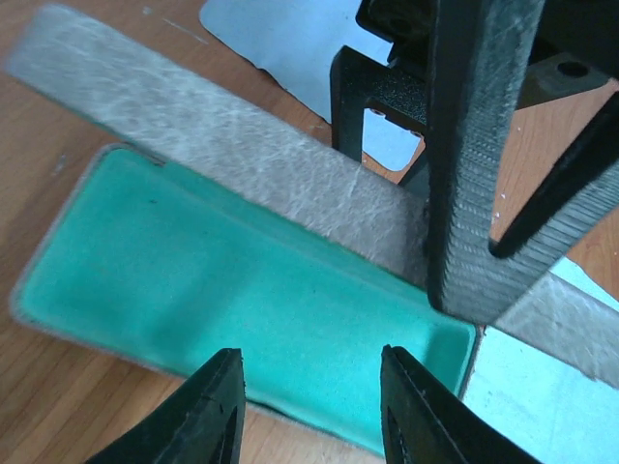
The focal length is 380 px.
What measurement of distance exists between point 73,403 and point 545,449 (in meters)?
0.228

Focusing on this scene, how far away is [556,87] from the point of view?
0.113 meters

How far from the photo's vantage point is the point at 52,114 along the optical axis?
0.153m

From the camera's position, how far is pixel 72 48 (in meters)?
0.067

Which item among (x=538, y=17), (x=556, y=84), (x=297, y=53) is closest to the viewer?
(x=538, y=17)

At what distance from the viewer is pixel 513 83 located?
6.3 centimetres

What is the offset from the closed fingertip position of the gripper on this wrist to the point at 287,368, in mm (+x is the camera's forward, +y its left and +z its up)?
(60, 9, -21)

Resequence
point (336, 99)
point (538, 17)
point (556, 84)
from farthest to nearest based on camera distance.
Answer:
point (336, 99) > point (556, 84) > point (538, 17)

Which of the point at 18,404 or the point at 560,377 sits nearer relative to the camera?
the point at 18,404

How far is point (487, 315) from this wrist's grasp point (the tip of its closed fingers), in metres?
0.044

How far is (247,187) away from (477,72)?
0.148ft

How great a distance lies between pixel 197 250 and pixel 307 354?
6.2cm

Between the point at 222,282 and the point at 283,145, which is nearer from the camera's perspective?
the point at 283,145

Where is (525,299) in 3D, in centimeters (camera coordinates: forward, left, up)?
(8.3, -4.9, -1.5)

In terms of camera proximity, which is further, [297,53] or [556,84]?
[297,53]

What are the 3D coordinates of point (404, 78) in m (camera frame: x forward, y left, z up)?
(0.141, -0.037, 0.058)

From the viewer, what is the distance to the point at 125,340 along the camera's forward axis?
135 millimetres

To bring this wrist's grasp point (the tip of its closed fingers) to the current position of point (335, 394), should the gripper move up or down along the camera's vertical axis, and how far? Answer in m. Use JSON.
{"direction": "down", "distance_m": 0.034}

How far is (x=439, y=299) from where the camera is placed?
7.6cm

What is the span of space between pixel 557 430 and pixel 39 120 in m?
0.298

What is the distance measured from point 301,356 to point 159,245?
0.073 meters

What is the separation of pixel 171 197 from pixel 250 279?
4.5cm

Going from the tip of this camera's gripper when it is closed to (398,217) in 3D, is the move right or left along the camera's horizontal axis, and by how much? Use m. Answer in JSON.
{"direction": "right", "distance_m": 0.018}

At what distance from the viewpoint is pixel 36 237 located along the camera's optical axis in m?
0.139

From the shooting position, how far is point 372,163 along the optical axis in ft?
0.691

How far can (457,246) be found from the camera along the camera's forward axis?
0.073 m

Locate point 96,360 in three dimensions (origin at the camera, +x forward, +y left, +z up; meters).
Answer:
(0.135, 0.076, -0.046)
